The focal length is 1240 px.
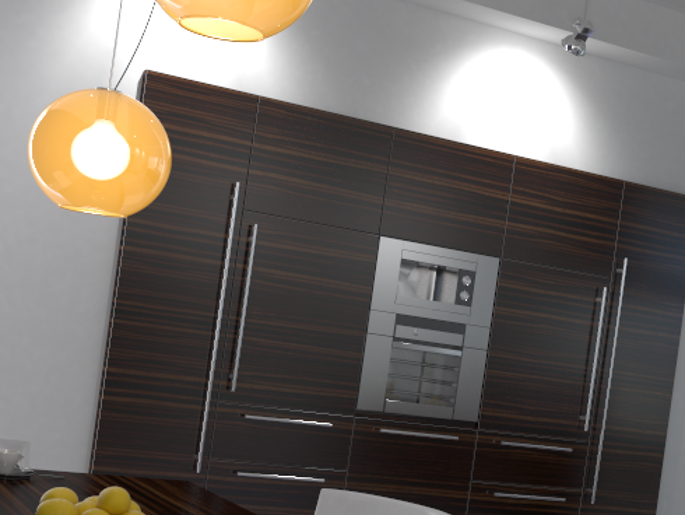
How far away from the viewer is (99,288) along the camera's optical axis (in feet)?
20.4

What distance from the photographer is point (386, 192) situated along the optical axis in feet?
22.4

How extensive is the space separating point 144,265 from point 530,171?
7.78 feet

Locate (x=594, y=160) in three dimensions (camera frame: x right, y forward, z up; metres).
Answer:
(1.53, 7.51, 0.59)

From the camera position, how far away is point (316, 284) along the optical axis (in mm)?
6649

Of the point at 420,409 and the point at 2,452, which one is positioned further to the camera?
the point at 420,409

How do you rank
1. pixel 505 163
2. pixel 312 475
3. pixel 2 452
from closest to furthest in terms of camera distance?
1. pixel 2 452
2. pixel 312 475
3. pixel 505 163

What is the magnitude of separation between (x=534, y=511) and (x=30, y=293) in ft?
10.5

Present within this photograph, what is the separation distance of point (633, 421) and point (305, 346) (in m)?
2.28

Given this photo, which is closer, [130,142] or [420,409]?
[130,142]

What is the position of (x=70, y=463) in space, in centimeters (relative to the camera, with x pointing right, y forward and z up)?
(-135, 614, -102)

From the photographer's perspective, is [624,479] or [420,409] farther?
[624,479]

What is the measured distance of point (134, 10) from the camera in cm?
630

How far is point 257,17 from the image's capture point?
7.86 ft

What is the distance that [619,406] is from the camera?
296 inches

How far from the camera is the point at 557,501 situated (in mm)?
7319

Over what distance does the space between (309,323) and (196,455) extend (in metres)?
0.92

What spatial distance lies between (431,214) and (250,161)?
3.63 feet

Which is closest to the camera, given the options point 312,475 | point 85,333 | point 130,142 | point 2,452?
point 130,142

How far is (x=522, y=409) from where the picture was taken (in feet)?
23.7

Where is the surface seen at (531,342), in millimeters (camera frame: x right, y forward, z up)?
(1114, 7242, -497)

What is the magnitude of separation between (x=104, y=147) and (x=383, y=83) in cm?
401

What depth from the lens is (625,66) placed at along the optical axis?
7.61 m
